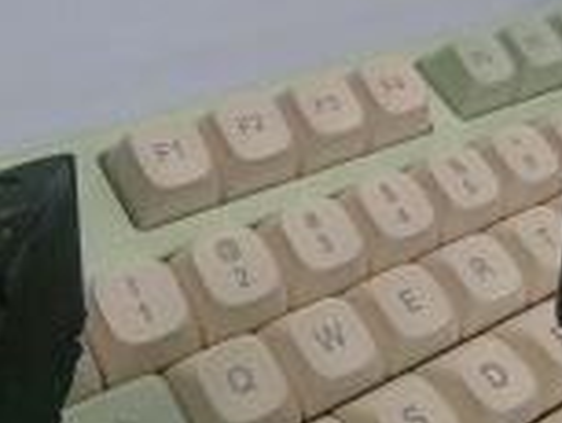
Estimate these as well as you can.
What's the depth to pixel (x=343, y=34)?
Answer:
255mm
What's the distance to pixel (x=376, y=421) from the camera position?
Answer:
134mm
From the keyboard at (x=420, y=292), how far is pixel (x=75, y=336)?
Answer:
77mm
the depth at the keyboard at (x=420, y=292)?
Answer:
152mm
